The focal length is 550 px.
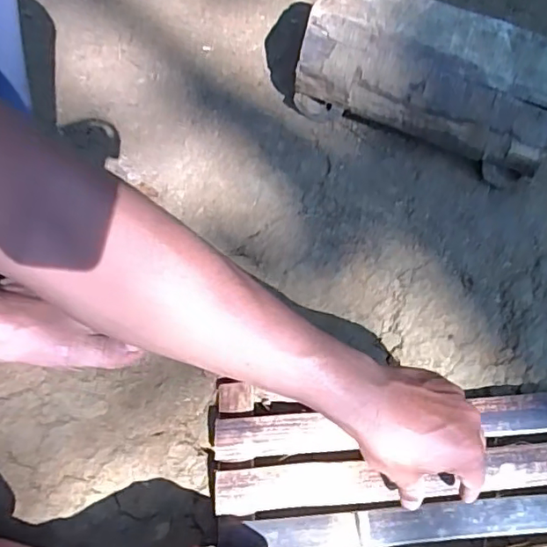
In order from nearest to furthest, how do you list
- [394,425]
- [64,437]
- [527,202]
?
[394,425], [64,437], [527,202]

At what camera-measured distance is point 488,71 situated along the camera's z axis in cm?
52.9

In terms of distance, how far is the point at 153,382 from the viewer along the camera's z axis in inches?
21.81

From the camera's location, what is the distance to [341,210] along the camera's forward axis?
61.0 centimetres

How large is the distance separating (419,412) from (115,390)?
315mm

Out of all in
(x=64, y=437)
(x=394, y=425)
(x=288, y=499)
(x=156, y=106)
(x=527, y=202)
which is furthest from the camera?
(x=156, y=106)

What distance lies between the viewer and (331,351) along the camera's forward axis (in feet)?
1.172

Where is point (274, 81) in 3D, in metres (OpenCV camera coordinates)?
(0.006, -0.243, 0.712)

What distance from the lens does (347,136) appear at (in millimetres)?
658

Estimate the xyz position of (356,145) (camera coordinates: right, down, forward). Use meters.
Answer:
(0.101, -0.151, 0.652)

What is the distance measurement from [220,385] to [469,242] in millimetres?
303

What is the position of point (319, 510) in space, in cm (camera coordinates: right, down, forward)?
(4.1, 20.3, 46.6)

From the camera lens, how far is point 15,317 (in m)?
0.525

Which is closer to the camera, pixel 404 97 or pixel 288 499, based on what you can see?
pixel 288 499

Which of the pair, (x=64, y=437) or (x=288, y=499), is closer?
(x=288, y=499)

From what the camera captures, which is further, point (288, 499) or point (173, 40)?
point (173, 40)

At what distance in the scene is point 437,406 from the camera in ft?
1.229

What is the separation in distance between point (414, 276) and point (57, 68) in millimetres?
521

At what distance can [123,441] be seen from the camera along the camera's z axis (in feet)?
1.737

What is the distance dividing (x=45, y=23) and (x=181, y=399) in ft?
1.779

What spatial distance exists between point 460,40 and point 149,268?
16.35 inches

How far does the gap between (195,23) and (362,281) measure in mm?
435

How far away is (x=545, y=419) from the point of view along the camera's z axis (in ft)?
1.549
